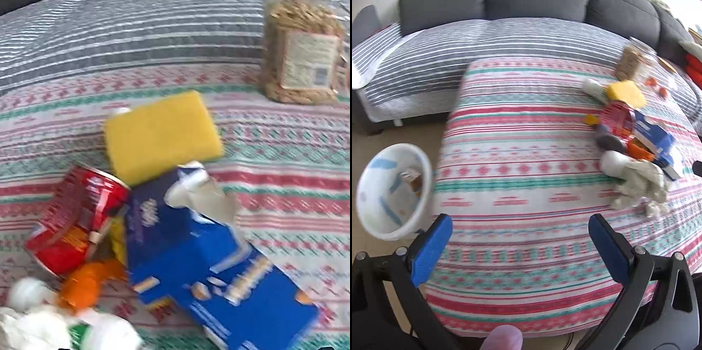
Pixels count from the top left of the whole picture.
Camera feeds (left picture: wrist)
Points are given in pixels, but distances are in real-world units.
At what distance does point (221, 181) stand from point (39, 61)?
0.422 meters

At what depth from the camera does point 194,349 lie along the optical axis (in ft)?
0.608

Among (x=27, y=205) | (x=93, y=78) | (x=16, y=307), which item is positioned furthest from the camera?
(x=93, y=78)

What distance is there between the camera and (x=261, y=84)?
0.397 meters

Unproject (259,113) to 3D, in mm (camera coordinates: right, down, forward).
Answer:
(92, -72, 355)

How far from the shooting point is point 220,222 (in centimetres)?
19.0

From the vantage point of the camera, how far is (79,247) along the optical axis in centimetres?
21.4

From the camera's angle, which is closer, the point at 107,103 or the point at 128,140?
the point at 128,140

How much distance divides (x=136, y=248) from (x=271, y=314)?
0.299 feet

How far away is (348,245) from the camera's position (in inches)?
8.85

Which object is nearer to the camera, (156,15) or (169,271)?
(169,271)

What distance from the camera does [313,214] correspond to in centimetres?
25.0

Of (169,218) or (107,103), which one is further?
(107,103)

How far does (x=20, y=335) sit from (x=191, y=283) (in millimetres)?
104

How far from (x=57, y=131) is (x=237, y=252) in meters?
0.300

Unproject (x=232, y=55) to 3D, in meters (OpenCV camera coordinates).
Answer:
(0.078, -0.178, 0.449)

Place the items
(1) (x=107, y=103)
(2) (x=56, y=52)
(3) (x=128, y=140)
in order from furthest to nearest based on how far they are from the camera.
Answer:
(2) (x=56, y=52)
(1) (x=107, y=103)
(3) (x=128, y=140)

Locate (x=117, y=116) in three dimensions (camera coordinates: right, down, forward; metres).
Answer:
(-0.048, -0.051, 0.271)

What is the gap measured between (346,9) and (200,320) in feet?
1.118

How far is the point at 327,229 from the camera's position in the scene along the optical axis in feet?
0.781

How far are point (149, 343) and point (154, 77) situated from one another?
345 mm

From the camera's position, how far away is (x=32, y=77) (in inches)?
20.51

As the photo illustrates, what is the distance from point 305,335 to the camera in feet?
0.592
